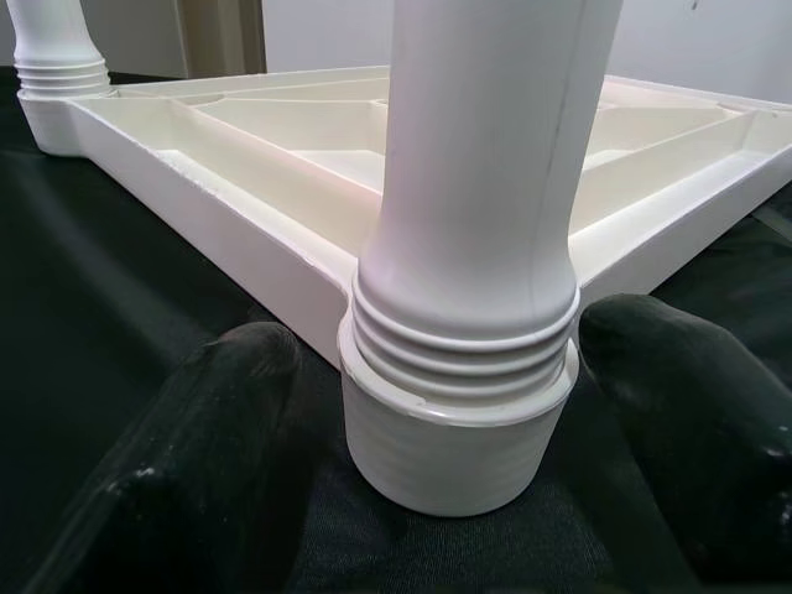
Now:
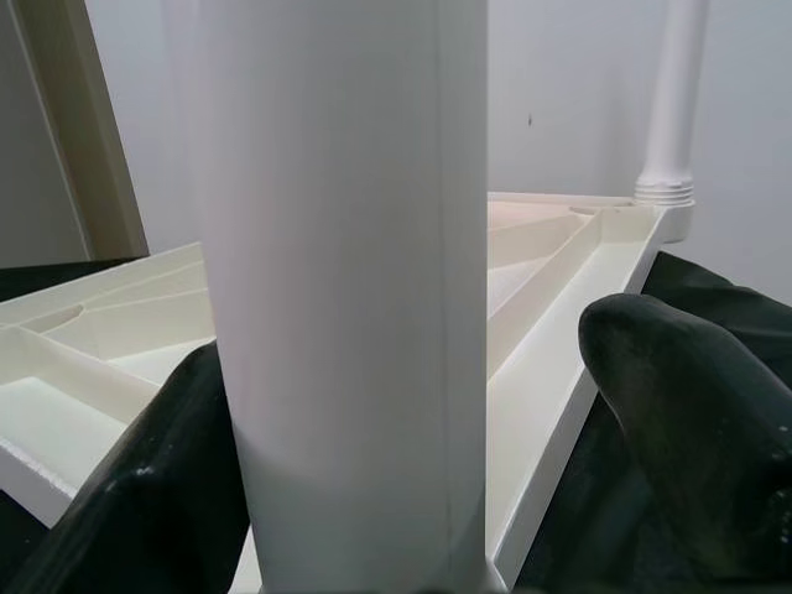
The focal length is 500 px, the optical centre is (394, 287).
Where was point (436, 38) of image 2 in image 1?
out of view
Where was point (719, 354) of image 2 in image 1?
on the gripper
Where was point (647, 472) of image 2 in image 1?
on the gripper
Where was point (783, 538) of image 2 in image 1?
on the gripper
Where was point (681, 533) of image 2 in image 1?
on the gripper
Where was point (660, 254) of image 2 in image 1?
out of view
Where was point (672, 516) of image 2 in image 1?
on the gripper
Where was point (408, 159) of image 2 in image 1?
out of view
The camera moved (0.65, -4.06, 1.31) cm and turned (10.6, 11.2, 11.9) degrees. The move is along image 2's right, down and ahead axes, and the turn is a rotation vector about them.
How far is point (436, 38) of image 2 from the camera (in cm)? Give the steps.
Match in image 1: out of view, so can't triangulate
Estimated depth ≈ 5.7 cm
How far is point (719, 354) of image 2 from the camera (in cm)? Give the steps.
Match in image 1: it moves with the camera, so can't triangulate
Estimated depth ≈ 6.7 cm
